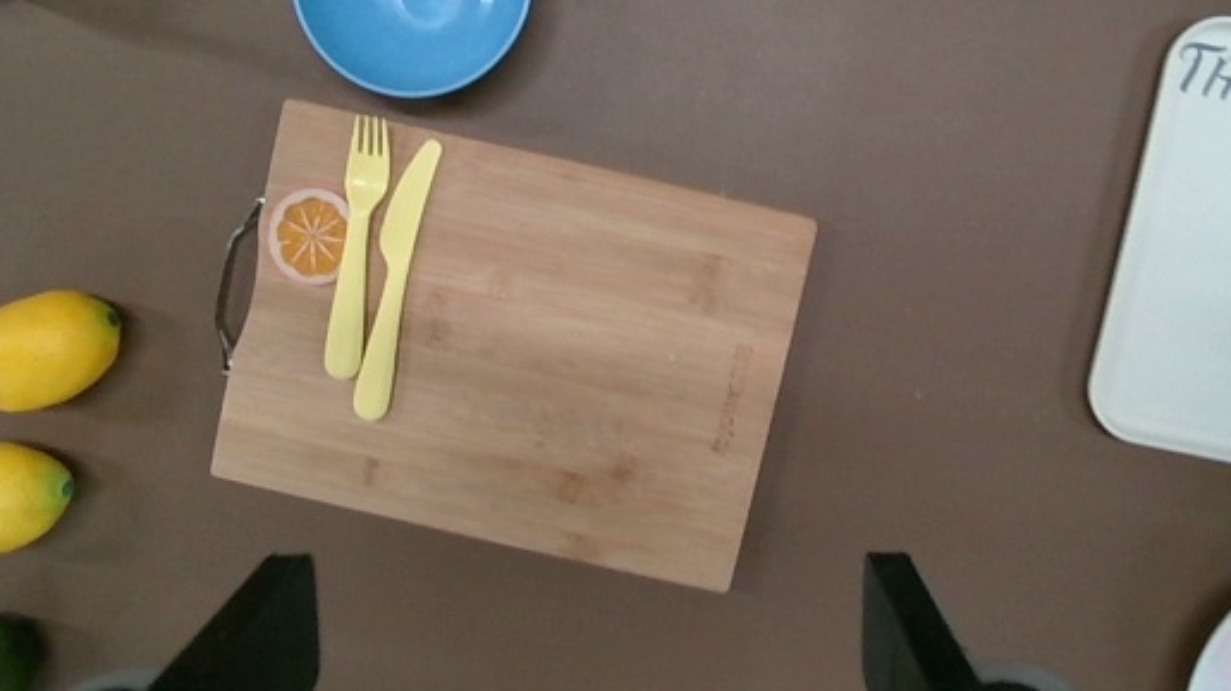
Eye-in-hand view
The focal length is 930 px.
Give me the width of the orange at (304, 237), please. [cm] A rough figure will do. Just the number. 5
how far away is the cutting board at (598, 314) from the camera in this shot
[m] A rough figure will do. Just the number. 0.56
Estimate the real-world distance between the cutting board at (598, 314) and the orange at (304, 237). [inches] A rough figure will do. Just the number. 7
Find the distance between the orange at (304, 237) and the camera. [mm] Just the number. 554
